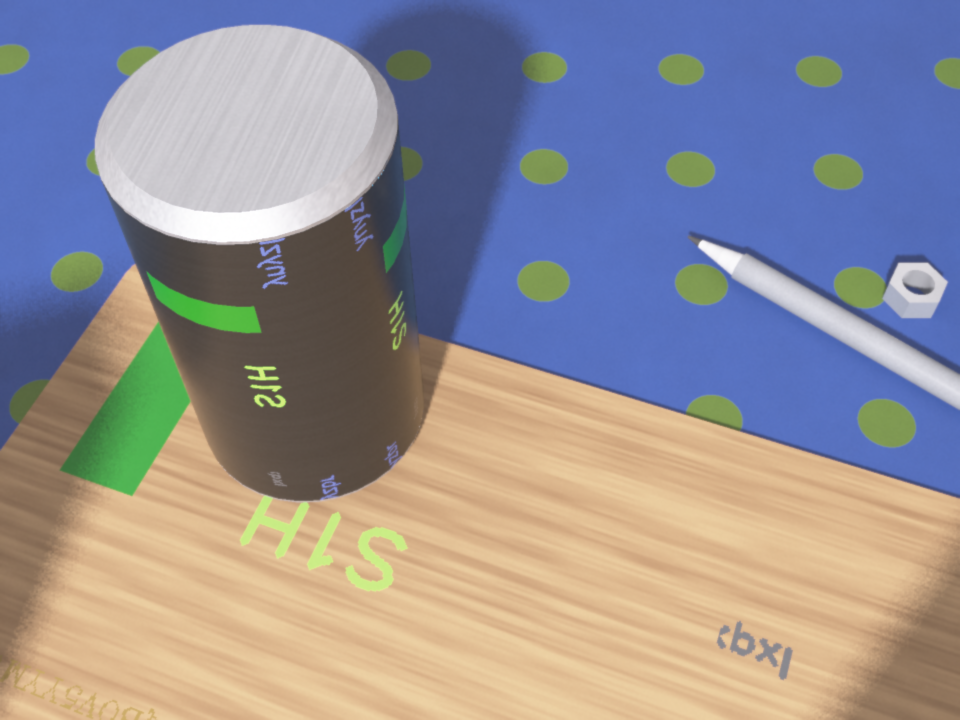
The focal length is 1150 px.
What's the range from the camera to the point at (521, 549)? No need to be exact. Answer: 324mm.
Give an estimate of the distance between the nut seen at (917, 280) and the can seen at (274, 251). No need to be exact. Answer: 229mm.
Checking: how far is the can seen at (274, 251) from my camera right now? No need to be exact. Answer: 239mm.
